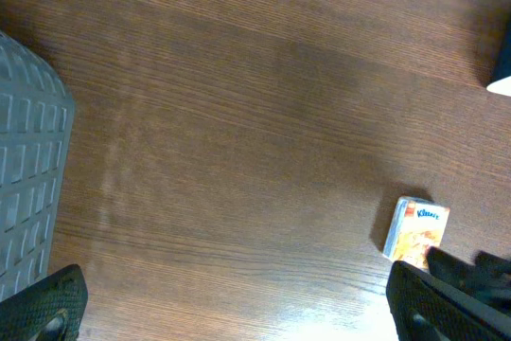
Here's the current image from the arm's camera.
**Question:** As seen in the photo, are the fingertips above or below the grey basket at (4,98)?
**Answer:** below

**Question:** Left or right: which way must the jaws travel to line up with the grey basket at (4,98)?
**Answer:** left

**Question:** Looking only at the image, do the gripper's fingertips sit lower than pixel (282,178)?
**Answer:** yes

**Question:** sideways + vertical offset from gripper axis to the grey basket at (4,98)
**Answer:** 0.155 metres to the left / 0.026 metres up

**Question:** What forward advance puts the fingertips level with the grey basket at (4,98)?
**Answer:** 0.130 metres

